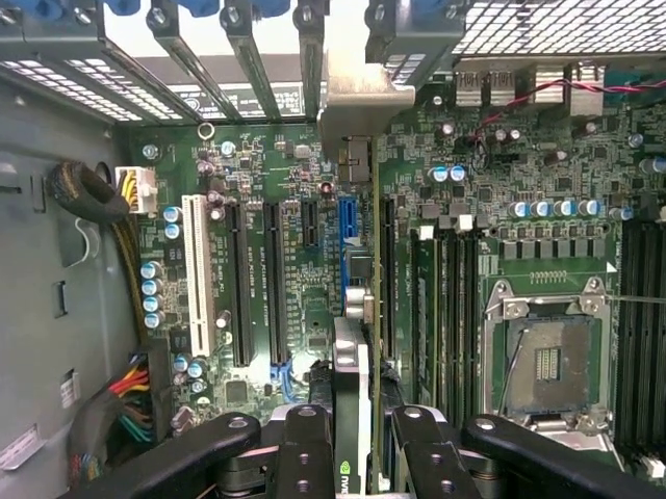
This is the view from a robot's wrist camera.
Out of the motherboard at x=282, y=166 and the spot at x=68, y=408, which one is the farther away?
motherboard at x=282, y=166
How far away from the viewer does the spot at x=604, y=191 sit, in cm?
23.2
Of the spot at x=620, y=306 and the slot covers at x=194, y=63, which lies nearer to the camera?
slot covers at x=194, y=63
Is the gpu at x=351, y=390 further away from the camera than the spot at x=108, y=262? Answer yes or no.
no
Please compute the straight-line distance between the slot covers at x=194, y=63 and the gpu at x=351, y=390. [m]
0.119
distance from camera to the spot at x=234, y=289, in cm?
22.8
